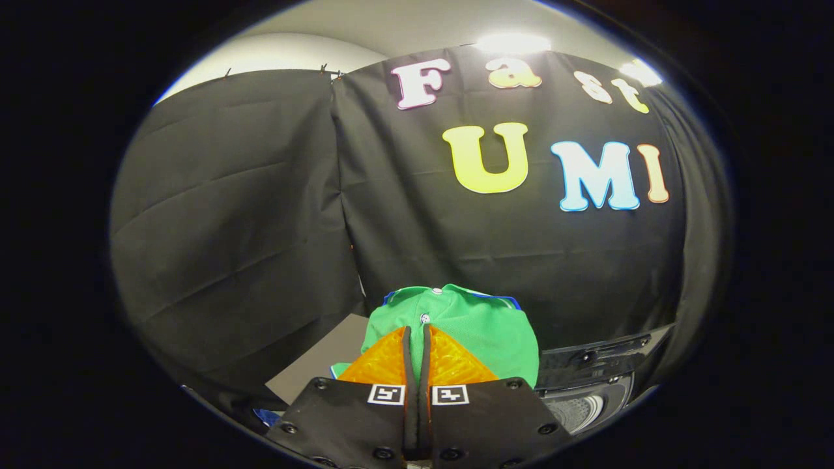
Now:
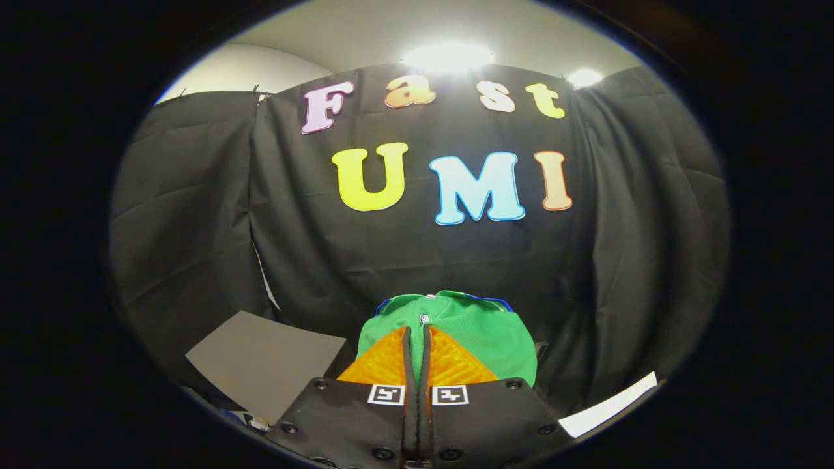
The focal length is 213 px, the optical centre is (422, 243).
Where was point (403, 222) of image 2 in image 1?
[524, 207]
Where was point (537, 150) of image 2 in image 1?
[639, 143]
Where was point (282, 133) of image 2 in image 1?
[373, 109]
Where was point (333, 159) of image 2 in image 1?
[444, 136]
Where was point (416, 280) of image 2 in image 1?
[532, 269]
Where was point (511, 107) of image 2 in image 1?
[608, 98]
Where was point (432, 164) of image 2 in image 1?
[554, 148]
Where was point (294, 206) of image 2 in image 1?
[400, 187]
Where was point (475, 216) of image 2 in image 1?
[598, 204]
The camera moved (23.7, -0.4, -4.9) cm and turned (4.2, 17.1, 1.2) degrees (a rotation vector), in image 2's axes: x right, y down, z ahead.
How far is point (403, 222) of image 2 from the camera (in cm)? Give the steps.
Match in image 1: (524, 207)
Lens distortion: too large to triangulate
Estimated depth ≈ 86.2 cm
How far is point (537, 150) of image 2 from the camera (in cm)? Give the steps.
Match in image 1: (639, 143)
Lens distortion: too large to triangulate
Estimated depth ≈ 74.3 cm
